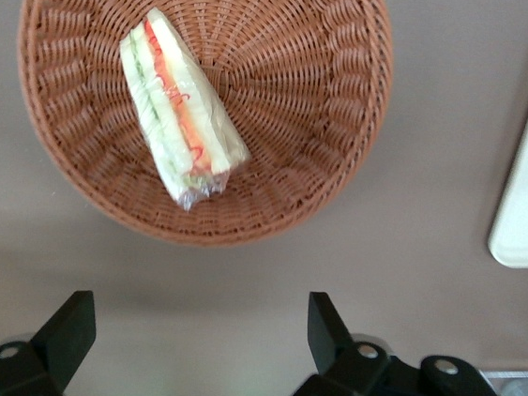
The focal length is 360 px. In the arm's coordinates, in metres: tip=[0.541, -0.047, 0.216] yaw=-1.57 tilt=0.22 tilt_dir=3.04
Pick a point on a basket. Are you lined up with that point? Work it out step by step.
Basket: at (323, 91)
Where the gripper would land: (223, 150)
Gap right in the picture ≈ 0.092 m
Gap up in the picture ≈ 0.060 m
Picture right, in the arm's axes = (cos(yaw), sin(yaw)) = (cos(-1.57), sin(-1.57)) = (0.001, -1.000)
Picture up, in the arm's axes = (-sin(yaw), cos(yaw)) = (1.000, 0.001)
Move = gap right × picture right + gap up × picture up = 0.092 × (0.001, -1.000) + 0.060 × (1.000, 0.001) = (0.060, -0.092) m
Goal = tip + move = (0.541, -0.047) + (0.060, -0.092) = (0.601, -0.139) m
Distance to move = √(0.060² + (-0.092)²) = 0.110 m
Lined up (within 0.02 m)? 0.110 ≥ 0.02, so no
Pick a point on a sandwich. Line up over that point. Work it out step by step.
Sandwich: at (180, 123)
Where the gripper would land: (223, 150)
Gap right in the picture ≈ -0.024 m
Gap up in the picture ≈ 0.052 m
Picture right, in the arm's axes = (cos(yaw), sin(yaw)) = (cos(-1.57), sin(-1.57)) = (0.001, -1.000)
Picture up, in the arm's axes = (-sin(yaw), cos(yaw)) = (1.000, 0.001)
Move = gap right × picture right + gap up × picture up = -0.024 × (0.001, -1.000) + 0.052 × (1.000, 0.001) = (0.052, 0.024) m
Goal = tip + move = (0.541, -0.047) + (0.052, 0.024) = (0.593, -0.023) m
Distance to move = √(0.052² + 0.024²) = 0.057 m
Lined up before moving (within 0.02 m)? 0.057 ≥ 0.02, so no
